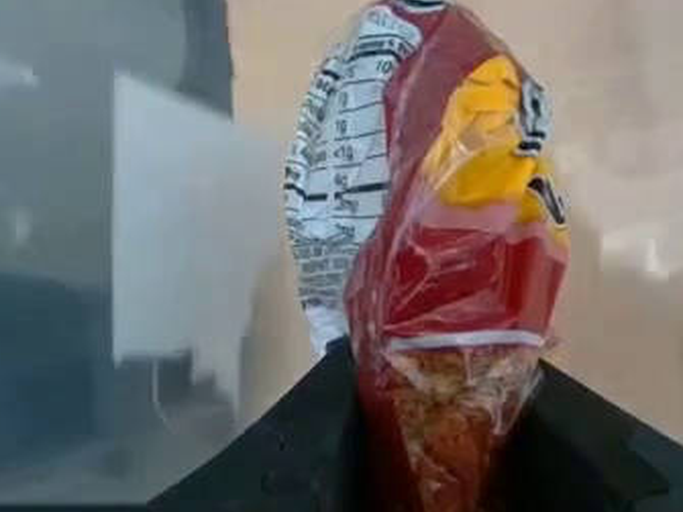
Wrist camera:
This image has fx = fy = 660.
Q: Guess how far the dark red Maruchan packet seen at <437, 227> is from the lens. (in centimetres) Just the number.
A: 8.2
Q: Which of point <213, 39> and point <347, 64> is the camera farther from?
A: point <213, 39>
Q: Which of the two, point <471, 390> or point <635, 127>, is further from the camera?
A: point <635, 127>
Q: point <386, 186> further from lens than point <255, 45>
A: no
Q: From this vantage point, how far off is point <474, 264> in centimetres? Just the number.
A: 8.1
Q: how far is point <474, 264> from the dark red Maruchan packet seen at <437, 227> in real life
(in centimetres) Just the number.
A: 0.6
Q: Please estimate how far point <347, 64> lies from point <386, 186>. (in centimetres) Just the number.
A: 2.3
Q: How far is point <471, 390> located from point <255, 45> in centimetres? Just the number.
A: 21.1
